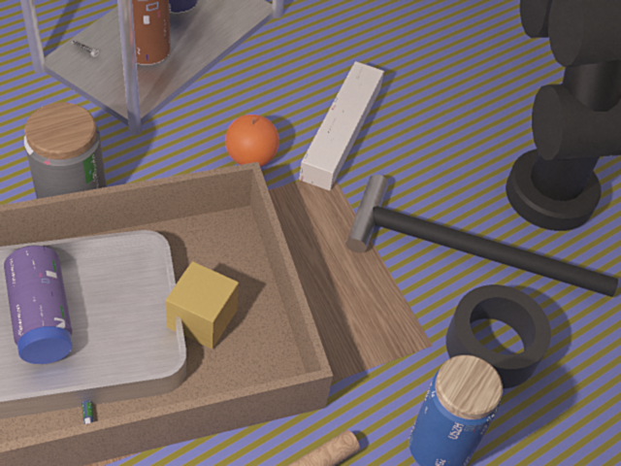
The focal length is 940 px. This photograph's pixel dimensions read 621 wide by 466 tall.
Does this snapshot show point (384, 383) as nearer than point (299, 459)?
No

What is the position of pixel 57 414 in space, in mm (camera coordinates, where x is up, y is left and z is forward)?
(-193, 269, 1005)

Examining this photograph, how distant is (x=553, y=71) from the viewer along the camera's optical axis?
4.613 feet

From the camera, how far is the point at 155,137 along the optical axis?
4.119 ft

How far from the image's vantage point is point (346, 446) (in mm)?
992

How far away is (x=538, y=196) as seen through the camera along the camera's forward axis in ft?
3.97

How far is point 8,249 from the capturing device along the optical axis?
1078mm

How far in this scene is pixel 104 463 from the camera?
98.0 centimetres

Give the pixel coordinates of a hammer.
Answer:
(464, 242)

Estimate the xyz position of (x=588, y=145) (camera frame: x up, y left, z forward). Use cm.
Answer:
(10.3, -32.6, 110.7)

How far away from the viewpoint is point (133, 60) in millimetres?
1151

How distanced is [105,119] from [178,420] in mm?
481

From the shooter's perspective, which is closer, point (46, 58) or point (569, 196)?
point (569, 196)

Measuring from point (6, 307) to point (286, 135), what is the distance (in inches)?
17.07

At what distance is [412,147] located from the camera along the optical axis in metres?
1.29

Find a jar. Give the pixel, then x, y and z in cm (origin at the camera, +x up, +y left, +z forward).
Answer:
(63,150), at (9.1, 27.4, 104.6)

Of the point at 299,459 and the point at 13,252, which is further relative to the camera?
the point at 13,252

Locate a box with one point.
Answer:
[341, 126]

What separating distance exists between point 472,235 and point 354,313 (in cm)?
18.3

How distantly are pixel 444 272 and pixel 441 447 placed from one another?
0.28 m
